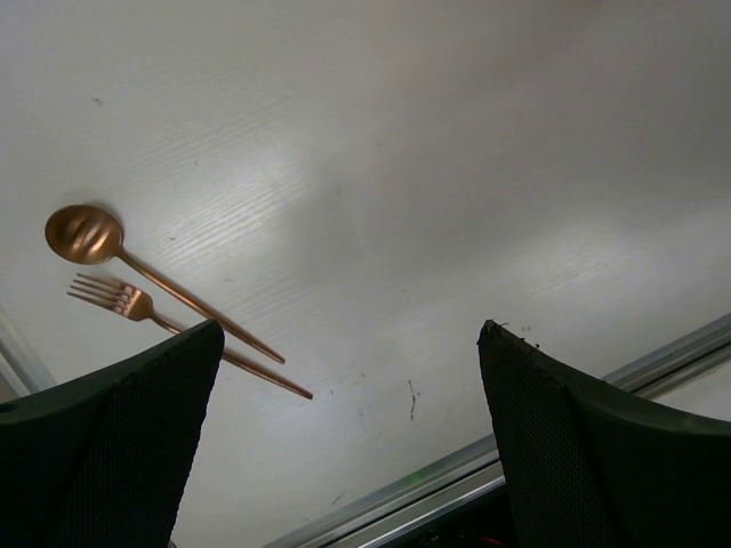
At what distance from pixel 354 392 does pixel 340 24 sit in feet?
1.004

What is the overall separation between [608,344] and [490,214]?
0.177 metres

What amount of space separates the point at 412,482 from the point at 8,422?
423 millimetres

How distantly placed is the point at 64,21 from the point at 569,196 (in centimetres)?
41.6

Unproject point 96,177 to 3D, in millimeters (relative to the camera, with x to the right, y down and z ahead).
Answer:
(-211, -79, 348)

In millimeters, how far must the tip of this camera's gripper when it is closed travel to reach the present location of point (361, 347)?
255

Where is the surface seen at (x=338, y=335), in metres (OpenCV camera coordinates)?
(-0.024, 0.050, 0.396)

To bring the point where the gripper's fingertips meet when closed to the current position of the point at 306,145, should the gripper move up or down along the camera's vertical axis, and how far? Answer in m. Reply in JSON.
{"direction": "up", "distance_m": 0.122}

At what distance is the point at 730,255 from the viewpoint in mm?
418

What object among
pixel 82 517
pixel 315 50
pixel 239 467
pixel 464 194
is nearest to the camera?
pixel 82 517

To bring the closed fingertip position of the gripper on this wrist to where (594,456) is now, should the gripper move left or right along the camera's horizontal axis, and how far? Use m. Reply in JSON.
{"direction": "right", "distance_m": 0.044}

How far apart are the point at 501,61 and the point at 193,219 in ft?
0.912

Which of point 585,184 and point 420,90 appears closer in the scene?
point 420,90

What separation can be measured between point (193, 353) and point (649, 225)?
0.413 meters

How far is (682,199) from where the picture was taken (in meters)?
0.395

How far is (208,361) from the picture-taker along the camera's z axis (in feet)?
0.450

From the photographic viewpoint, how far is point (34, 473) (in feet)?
0.217

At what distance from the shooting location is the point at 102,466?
0.083 metres

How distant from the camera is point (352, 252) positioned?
37.9 cm

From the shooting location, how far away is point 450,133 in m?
0.364

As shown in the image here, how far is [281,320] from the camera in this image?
38.8 centimetres

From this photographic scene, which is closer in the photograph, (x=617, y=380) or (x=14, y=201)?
(x=14, y=201)

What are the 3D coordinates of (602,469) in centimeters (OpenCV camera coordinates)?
(3.8, 3.0, 7.1)

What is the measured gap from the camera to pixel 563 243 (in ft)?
1.294

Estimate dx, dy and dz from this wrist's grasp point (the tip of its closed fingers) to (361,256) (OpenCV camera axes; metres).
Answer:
(0.003, -0.035, 0.231)

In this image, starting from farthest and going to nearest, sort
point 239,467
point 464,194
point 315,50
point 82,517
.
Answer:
point 239,467 → point 464,194 → point 315,50 → point 82,517
